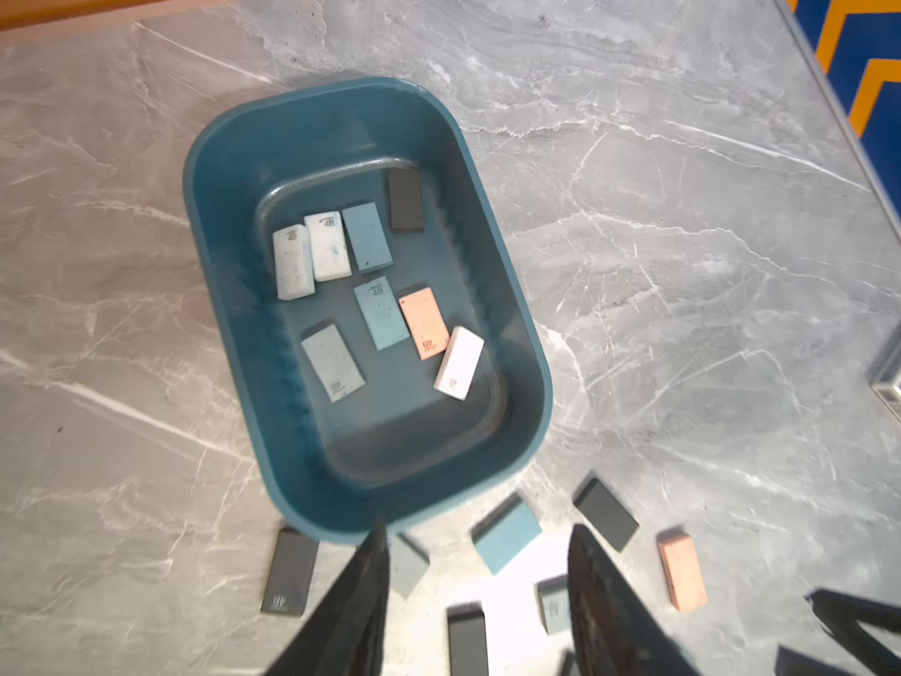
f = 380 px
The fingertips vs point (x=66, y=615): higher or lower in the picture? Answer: Higher.
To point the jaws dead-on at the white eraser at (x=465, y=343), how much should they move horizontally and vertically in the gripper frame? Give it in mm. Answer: Left 12mm, then down 42mm.
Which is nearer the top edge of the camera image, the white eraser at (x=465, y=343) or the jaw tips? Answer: The white eraser at (x=465, y=343).
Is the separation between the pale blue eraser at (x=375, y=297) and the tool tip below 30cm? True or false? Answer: True.
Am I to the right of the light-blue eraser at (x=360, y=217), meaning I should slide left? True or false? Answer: True.
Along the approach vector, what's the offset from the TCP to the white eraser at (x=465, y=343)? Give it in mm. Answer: 177mm.
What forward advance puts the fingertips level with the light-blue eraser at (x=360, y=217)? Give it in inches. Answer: 8.7in.
